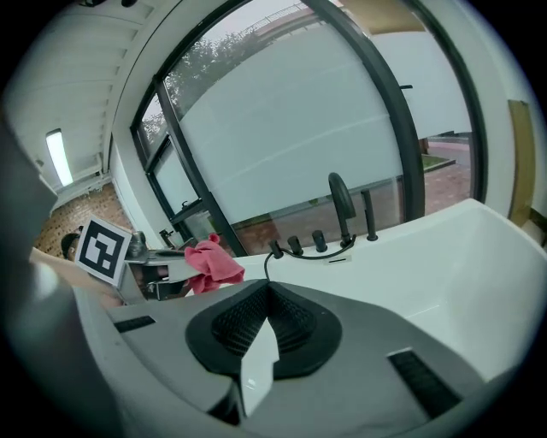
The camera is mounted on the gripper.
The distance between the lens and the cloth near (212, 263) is 17.6 centimetres.
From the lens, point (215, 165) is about 103.8 centimetres away.
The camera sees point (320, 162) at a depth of 76.9 centimetres.
